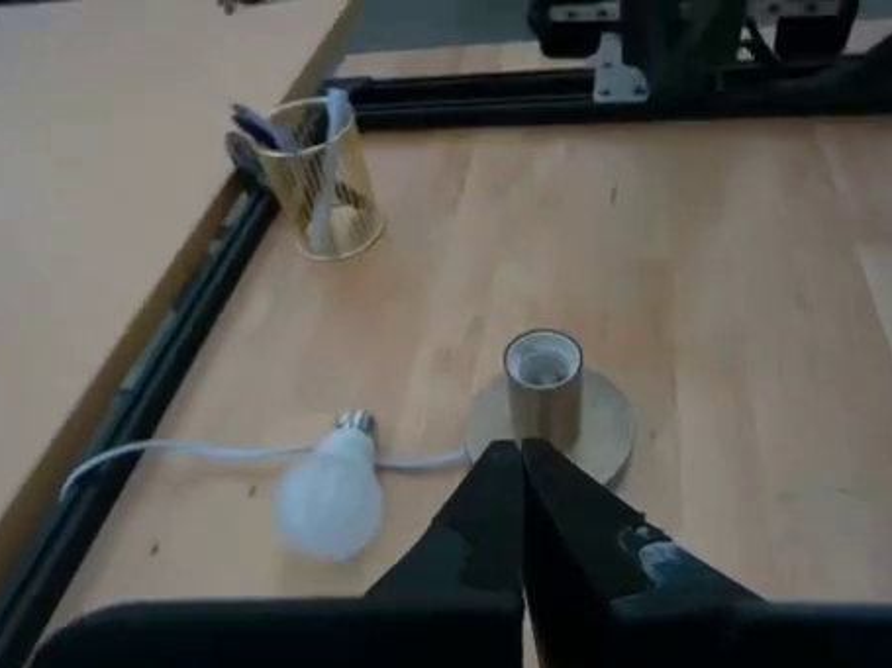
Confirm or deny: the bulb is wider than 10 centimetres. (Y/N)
N
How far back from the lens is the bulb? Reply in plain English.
The distance between the lens and the bulb is 33.0 centimetres.
